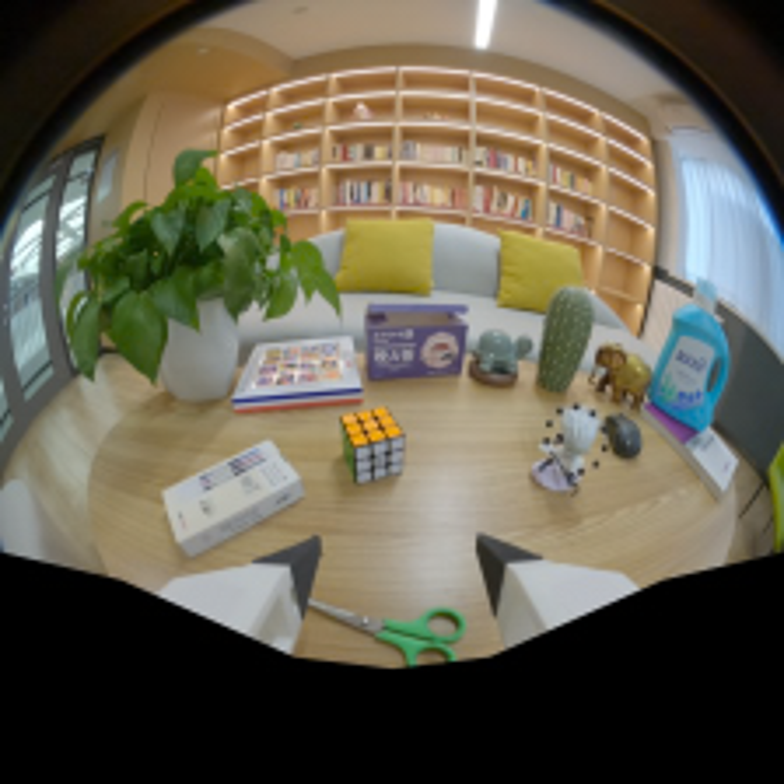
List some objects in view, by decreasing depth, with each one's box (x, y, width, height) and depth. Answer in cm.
- yellow pillow: [336, 220, 98, 74]; 113.4 cm
- yellow pillow: [497, 231, 87, 81]; 109.7 cm
- purple box: [364, 304, 105, 78]; 46.0 cm
- book: [231, 336, 133, 77]; 45.4 cm
- golden elephant figurine: [588, 343, 63, 67]; 42.3 cm
- green cactus: [536, 287, 56, 105]; 40.8 cm
- black computer mouse: [606, 413, 34, 45]; 33.4 cm
- rubik's cube: [340, 406, 66, 77]; 28.6 cm
- dalmatian dog figurine: [532, 402, 70, 92]; 28.3 cm
- white box: [161, 441, 143, 115]; 25.6 cm
- potted green plant: [56, 150, 284, 249]; 25.0 cm
- green scissors: [308, 598, 158, 67]; 16.7 cm
- white box: [497, 560, 140, 88]; 6.6 cm

